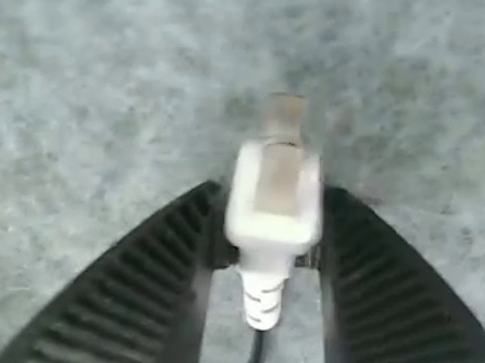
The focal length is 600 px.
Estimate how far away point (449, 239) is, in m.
0.12
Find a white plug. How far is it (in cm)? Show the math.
Pixel: (276, 196)
Edges: (227, 211), (320, 214)
Apparent size = √((320 − 227)² + (214 − 211)²) = 93 px
Real size ≈ 1.6 cm
Distance = focal length × real size ÷ apparent size = 600 × 1.6 ÷ 93 = 10.3 cm
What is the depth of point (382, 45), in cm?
10.0
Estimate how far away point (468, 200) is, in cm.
11.6
